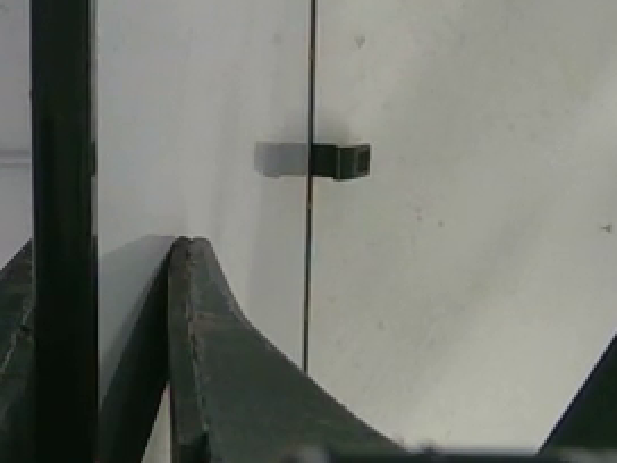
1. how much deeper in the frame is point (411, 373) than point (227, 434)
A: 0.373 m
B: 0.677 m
A: 0.373 m
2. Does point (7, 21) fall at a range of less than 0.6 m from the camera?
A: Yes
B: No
A: Yes
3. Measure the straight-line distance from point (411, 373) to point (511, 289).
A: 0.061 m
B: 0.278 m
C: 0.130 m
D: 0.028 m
A: 0.061 m
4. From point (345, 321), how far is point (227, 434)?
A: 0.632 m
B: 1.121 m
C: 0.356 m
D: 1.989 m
C: 0.356 m
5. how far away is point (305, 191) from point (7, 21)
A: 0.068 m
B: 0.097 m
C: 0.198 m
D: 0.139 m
D: 0.139 m
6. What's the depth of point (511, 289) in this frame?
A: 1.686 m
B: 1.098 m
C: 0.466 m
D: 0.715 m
C: 0.466 m
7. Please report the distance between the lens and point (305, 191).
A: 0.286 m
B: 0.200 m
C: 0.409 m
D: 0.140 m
C: 0.409 m
